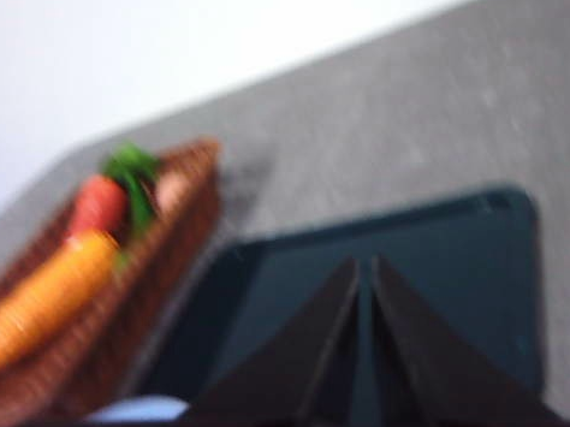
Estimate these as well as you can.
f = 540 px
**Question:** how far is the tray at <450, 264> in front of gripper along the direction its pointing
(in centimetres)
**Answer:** Around 17.6 centimetres

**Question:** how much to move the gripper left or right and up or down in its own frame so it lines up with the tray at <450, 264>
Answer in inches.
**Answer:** Right: 2.1 inches, down: 4.6 inches

